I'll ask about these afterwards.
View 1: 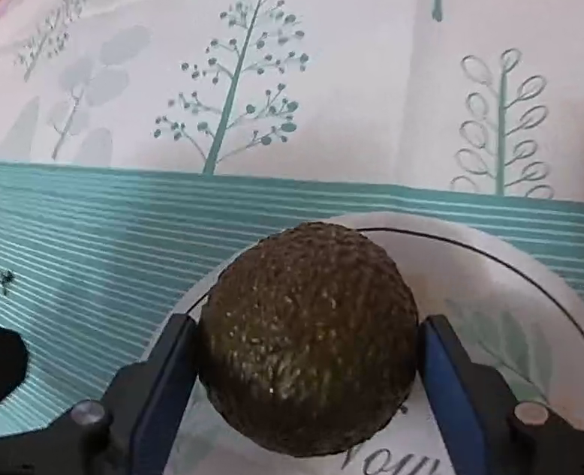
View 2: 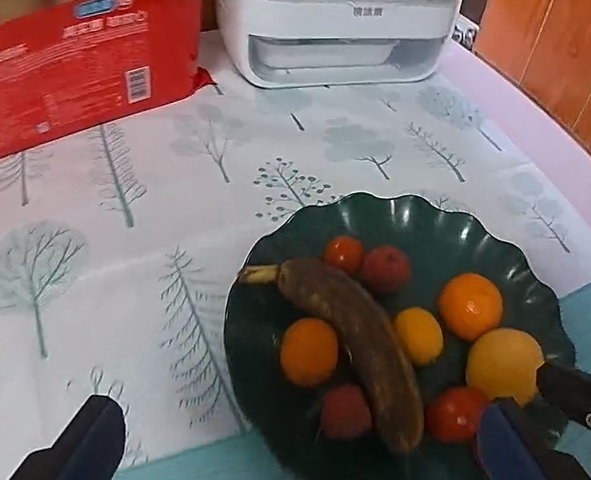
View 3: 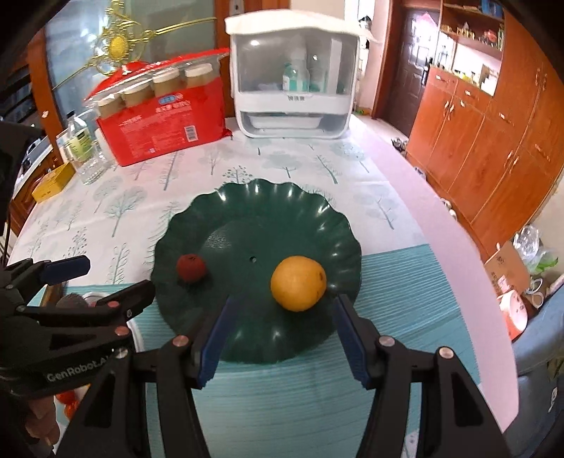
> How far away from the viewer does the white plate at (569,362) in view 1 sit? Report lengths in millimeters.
127
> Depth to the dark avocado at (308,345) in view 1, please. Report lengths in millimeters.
100
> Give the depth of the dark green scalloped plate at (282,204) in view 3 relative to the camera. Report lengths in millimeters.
290
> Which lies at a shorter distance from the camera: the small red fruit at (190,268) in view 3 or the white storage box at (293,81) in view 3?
small red fruit
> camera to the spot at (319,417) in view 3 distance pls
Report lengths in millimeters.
151
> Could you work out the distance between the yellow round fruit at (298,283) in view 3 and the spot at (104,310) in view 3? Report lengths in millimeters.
150
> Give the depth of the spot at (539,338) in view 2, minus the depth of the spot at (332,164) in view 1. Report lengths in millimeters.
122
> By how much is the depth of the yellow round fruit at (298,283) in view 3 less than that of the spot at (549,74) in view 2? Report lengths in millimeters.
1574
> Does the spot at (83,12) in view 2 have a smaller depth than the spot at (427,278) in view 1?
no
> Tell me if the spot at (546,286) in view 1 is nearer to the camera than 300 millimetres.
yes
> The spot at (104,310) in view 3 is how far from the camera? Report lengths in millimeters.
75
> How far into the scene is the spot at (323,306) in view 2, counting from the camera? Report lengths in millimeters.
288
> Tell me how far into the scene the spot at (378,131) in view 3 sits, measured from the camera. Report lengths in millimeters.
2193
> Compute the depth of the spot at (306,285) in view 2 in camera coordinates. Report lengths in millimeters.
296
